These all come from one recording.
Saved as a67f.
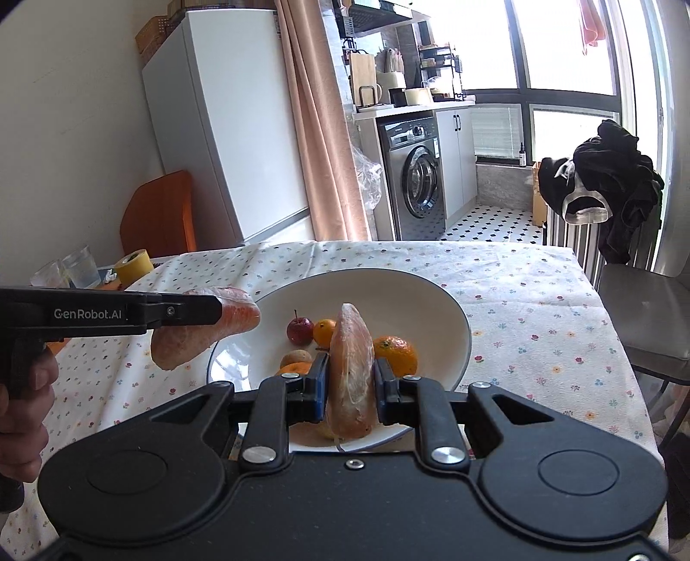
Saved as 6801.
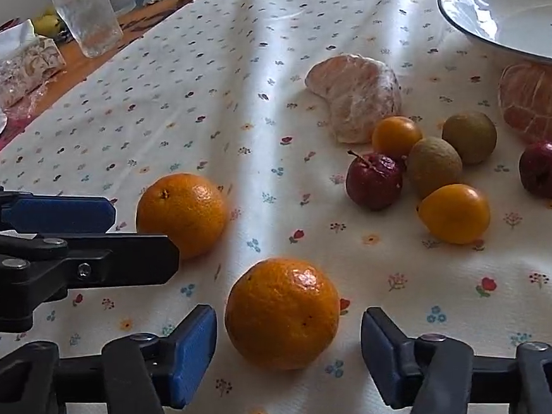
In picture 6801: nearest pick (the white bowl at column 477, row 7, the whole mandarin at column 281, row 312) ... The whole mandarin.
